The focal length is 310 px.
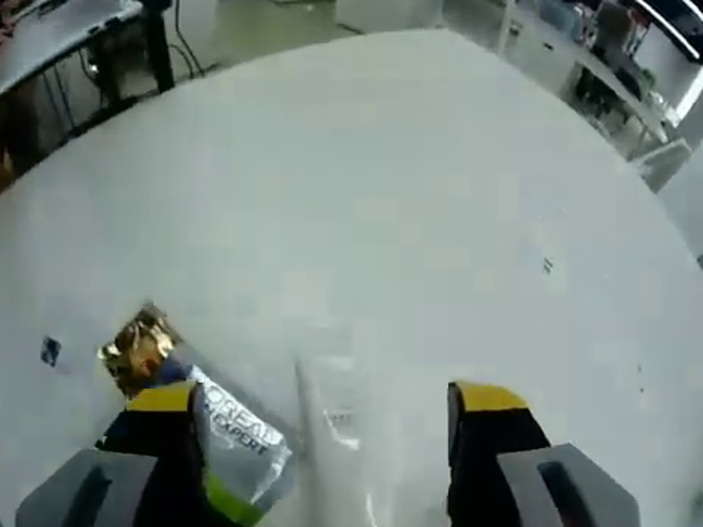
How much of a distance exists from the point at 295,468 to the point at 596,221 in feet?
1.585

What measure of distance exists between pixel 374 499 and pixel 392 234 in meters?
0.212

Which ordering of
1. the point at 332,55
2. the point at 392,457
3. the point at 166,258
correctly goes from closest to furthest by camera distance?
the point at 392,457 → the point at 166,258 → the point at 332,55

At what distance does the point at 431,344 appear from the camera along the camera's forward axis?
0.757 feet

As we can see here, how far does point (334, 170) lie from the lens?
0.299 meters

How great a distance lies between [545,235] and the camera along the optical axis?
31.7 cm

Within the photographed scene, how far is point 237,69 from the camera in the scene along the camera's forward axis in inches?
14.91

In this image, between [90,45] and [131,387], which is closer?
[131,387]

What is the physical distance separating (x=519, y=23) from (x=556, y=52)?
0.292 meters

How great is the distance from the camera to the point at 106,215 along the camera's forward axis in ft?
0.743

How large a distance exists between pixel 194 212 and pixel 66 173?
19.4cm

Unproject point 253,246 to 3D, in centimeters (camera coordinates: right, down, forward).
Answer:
(-7.7, -1.3, 24.2)

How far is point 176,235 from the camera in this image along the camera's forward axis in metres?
0.232

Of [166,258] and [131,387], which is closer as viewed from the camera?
[131,387]

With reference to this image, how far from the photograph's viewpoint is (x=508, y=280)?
27.4 cm

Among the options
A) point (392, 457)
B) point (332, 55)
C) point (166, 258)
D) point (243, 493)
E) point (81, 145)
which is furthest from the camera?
point (332, 55)

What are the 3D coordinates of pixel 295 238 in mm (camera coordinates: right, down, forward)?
(-45, -20, 253)

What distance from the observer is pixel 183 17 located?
1.136 meters

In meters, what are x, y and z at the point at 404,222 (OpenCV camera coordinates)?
(0.048, -0.037, 0.282)

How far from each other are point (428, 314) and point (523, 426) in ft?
0.555

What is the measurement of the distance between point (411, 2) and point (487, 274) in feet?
7.656

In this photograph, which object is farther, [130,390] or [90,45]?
[90,45]

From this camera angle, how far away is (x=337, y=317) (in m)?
0.227
